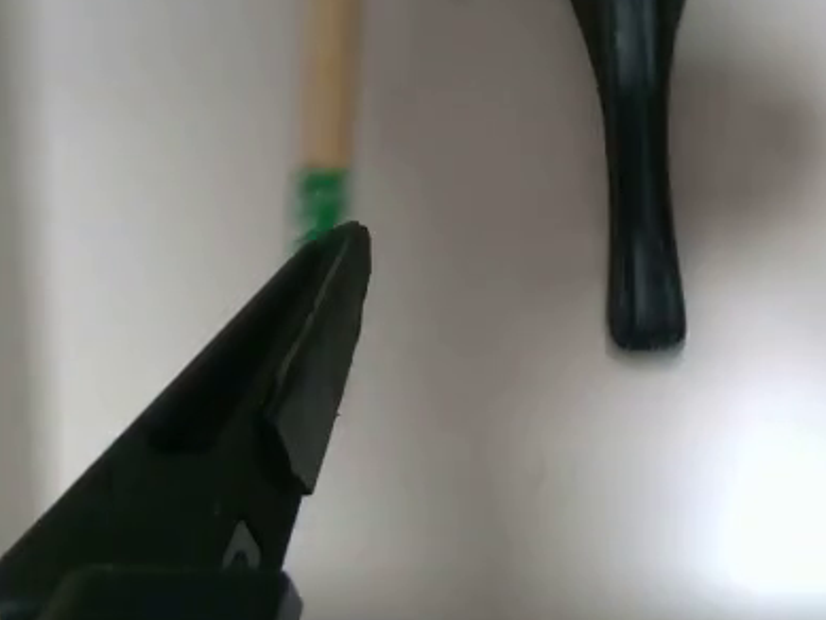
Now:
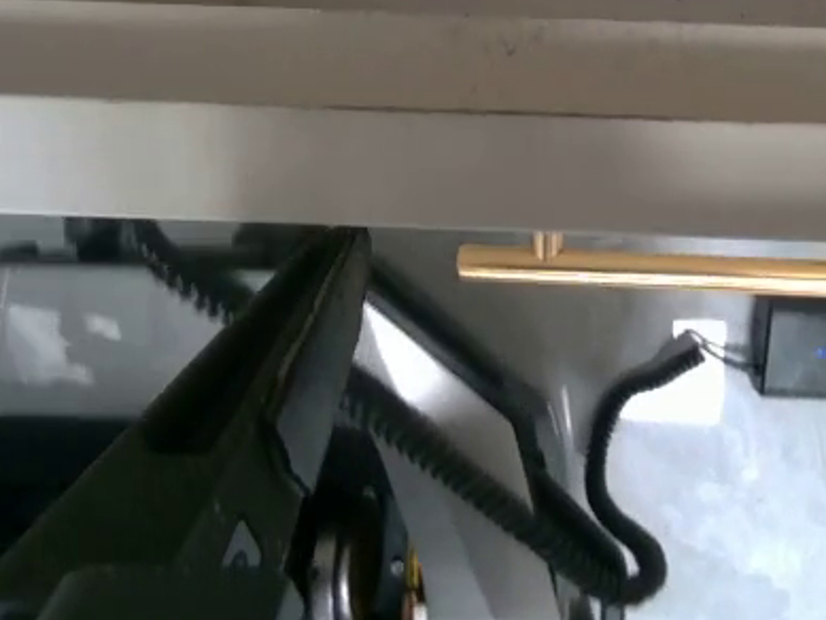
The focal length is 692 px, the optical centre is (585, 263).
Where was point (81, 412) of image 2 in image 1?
out of view
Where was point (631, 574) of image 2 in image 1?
out of view
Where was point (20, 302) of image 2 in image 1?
out of view
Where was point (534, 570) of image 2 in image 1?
out of view
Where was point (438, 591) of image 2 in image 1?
out of view
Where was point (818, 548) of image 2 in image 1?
out of view
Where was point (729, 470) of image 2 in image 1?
out of view
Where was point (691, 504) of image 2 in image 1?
out of view
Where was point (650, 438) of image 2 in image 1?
out of view
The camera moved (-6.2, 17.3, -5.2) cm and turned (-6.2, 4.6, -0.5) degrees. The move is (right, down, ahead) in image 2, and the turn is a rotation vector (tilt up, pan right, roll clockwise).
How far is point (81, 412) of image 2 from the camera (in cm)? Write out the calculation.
Same point in image 1: out of view, so can't triangulate
Estimated depth ≈ 44.0 cm
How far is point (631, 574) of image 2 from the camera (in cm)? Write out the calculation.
Same point in image 1: out of view, so can't triangulate
Estimated depth ≈ 51.8 cm
